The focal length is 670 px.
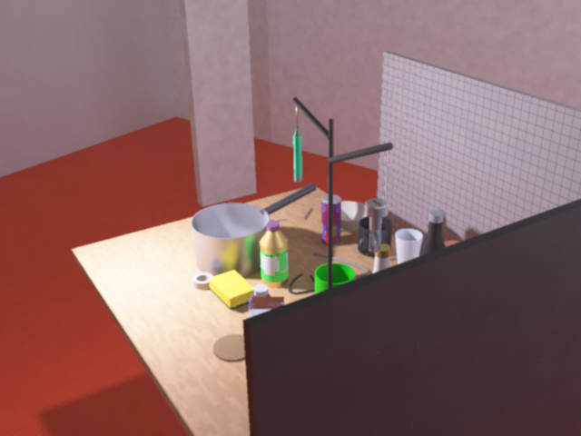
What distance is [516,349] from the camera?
115.3 cm

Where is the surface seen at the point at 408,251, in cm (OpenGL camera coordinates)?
(29.6, -8.3, -167.4)

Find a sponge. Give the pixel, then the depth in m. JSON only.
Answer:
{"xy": [231, 289], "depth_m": 1.574}

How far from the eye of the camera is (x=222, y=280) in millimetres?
1610

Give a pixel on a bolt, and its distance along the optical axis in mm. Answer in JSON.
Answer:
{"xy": [376, 214], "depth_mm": 1100}

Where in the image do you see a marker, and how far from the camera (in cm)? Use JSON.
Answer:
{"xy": [298, 156], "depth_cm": 131.1}

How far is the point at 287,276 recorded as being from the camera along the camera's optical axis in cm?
164.6

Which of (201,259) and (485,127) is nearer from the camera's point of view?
(201,259)

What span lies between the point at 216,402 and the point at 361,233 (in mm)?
647

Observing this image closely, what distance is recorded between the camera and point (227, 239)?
1624 millimetres

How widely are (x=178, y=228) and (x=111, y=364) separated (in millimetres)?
1142

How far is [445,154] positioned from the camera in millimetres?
2004

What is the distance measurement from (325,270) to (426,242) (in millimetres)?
238

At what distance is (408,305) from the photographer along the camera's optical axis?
95.4 centimetres

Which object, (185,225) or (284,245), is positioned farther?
(185,225)

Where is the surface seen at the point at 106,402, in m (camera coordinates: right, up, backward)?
(-0.706, -0.710, -2.610)

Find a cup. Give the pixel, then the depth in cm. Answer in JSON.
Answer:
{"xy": [408, 244], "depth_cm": 166.3}

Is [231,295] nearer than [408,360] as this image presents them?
No

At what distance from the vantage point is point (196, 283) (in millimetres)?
1630

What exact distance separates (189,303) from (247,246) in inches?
7.73

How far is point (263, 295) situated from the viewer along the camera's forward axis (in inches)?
55.87
